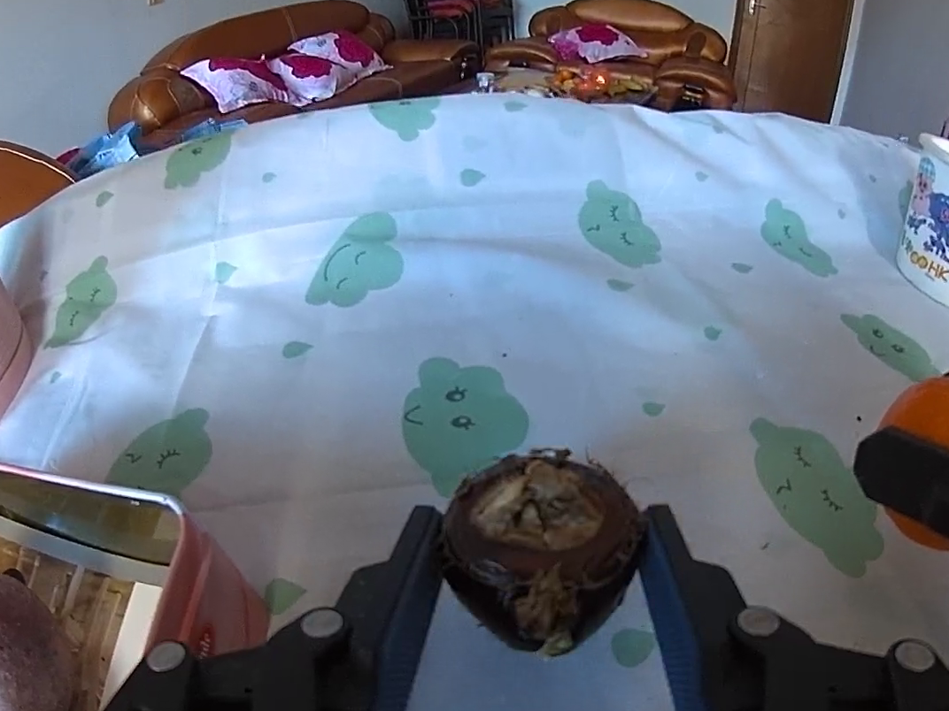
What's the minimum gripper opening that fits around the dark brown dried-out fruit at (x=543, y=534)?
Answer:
0.040 meters
